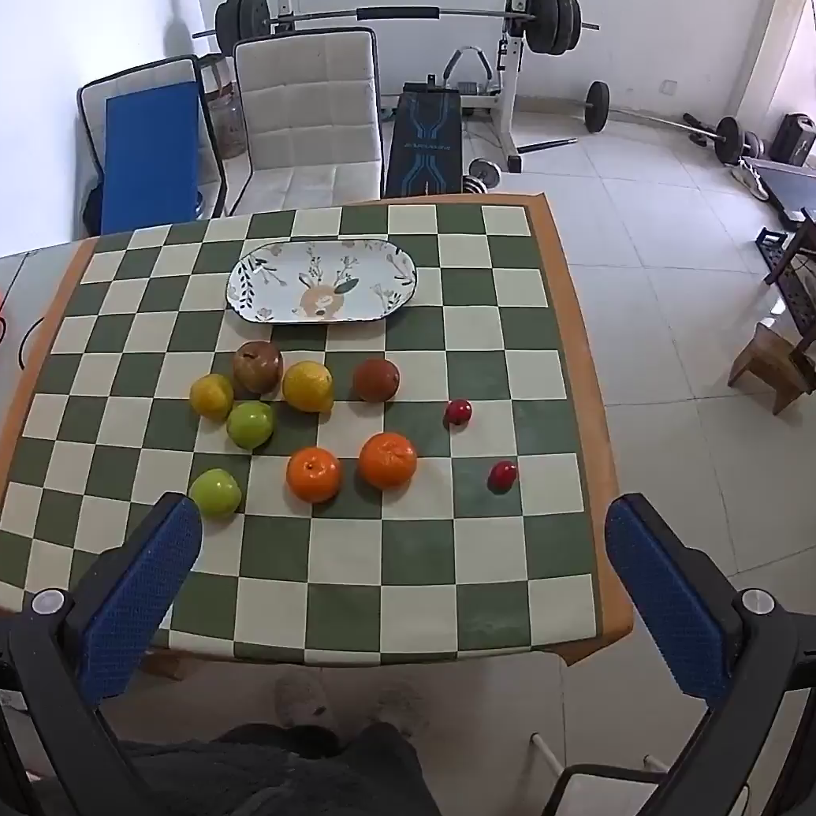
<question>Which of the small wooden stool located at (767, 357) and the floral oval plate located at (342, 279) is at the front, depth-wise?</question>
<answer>floral oval plate</answer>
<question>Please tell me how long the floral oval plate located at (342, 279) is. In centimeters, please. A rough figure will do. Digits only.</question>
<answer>28</answer>
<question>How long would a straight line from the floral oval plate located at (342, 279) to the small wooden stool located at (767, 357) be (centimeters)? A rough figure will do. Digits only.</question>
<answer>142</answer>
